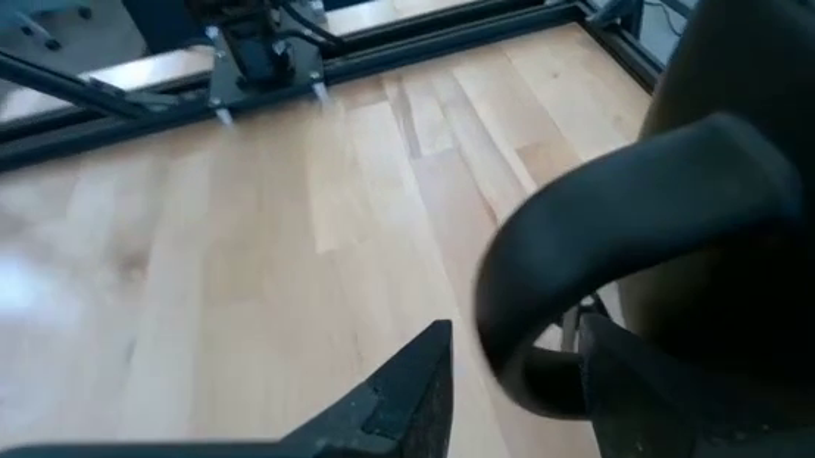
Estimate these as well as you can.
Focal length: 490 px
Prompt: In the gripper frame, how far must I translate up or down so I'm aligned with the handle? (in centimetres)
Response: Up 4.0 centimetres.

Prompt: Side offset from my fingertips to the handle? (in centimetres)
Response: Right 2.9 centimetres.

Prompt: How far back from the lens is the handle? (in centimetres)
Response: 8.2 centimetres.

